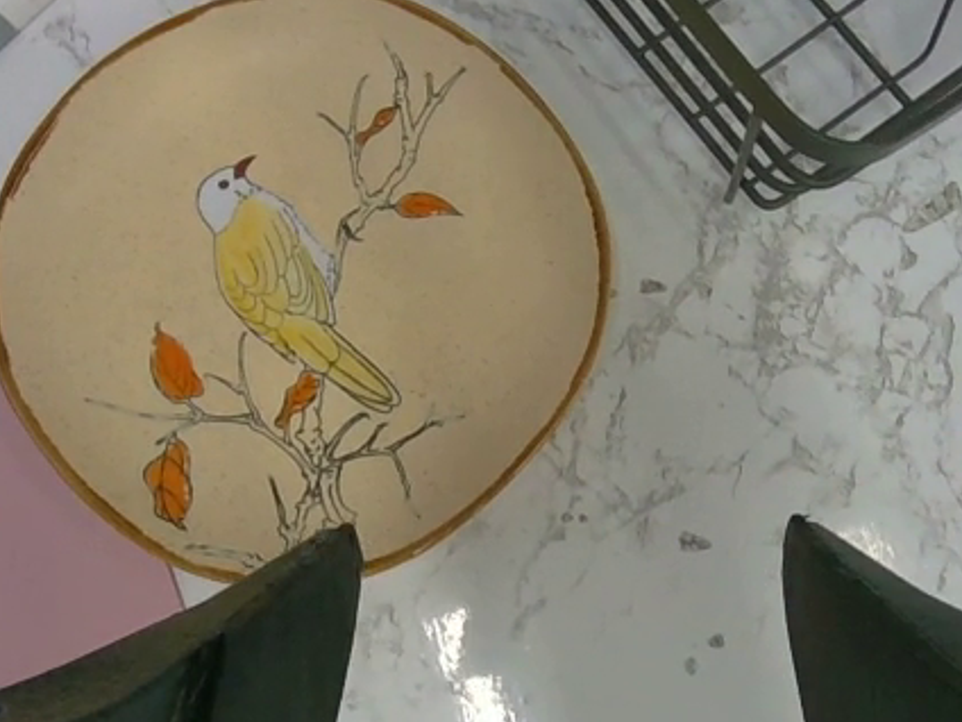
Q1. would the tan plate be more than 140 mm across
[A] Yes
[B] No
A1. [A]

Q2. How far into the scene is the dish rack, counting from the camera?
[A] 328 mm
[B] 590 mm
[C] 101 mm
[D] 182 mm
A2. [A]

